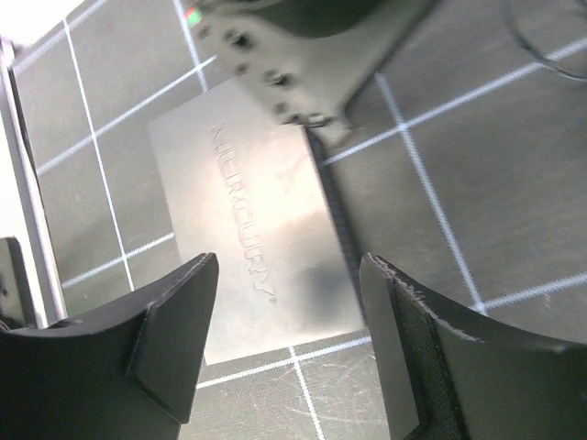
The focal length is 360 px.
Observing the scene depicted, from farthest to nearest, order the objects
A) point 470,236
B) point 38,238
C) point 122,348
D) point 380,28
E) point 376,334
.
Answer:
point 38,238, point 470,236, point 376,334, point 380,28, point 122,348

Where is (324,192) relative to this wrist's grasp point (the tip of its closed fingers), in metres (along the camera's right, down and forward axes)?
(0.019, -0.032, 0.046)

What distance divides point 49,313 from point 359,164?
280 mm

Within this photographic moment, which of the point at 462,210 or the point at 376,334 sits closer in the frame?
the point at 376,334

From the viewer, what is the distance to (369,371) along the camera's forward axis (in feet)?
0.655

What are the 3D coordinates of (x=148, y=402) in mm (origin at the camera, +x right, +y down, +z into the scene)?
(-33, 42, 81)

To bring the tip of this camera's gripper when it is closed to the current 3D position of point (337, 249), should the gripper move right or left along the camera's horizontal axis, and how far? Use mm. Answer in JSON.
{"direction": "right", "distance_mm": 25}

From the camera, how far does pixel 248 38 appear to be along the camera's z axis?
0.114 m

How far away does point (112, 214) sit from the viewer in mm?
276

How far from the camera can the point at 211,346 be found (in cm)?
21.3

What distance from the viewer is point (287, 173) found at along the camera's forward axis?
0.654ft

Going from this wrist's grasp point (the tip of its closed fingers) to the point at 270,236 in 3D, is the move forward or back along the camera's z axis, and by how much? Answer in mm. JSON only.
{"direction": "forward", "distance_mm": 53}

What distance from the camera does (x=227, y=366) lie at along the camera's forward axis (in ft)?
0.764

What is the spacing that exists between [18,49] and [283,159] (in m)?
0.309

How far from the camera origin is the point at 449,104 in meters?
0.191

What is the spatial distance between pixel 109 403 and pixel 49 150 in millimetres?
312

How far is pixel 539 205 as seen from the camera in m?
0.174

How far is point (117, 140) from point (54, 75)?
0.329 ft

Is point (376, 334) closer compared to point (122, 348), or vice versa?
point (122, 348)

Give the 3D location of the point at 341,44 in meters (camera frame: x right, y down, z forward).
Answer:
(0.013, -0.050, 0.102)

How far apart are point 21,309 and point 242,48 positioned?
30.6cm

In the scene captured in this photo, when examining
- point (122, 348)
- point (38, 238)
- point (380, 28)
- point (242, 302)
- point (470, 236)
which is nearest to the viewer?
point (122, 348)

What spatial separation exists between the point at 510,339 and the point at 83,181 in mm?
313

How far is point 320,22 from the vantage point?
0.094 m

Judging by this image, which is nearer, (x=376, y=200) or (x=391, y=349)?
(x=391, y=349)

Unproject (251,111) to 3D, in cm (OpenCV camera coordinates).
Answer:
(-2.5, -6.3, 20.9)

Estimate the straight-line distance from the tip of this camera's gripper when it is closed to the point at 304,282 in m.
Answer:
0.049
